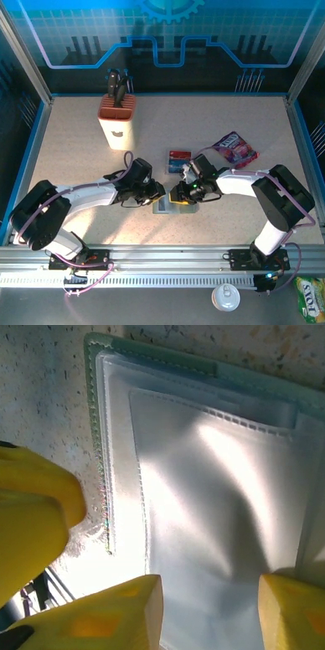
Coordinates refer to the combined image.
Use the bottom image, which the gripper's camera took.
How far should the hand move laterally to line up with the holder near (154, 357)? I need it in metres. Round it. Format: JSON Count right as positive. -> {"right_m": -0.02}
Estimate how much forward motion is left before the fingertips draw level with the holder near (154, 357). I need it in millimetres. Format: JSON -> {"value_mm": 40}
